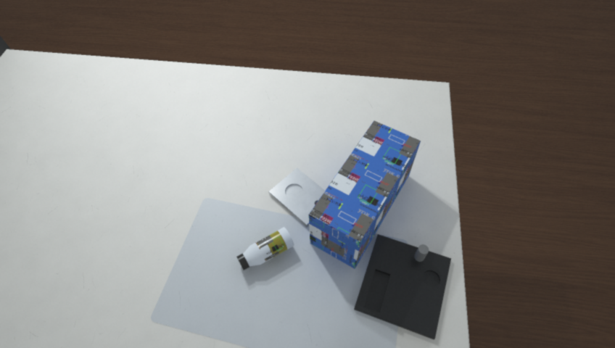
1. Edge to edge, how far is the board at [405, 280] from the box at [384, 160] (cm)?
0.5 centimeters
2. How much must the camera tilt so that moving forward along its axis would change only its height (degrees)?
33 degrees
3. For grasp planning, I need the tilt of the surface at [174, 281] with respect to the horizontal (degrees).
0 degrees
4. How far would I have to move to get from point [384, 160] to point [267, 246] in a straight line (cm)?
27.7 centimeters
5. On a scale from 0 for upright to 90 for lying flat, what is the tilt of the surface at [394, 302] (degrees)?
90 degrees
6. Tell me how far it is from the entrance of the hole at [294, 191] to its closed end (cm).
0.4 centimeters
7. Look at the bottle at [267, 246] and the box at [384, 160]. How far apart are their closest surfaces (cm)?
3.3 centimeters
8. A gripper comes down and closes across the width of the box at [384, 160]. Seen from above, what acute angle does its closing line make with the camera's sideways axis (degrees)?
34 degrees
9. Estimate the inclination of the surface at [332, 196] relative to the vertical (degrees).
90 degrees
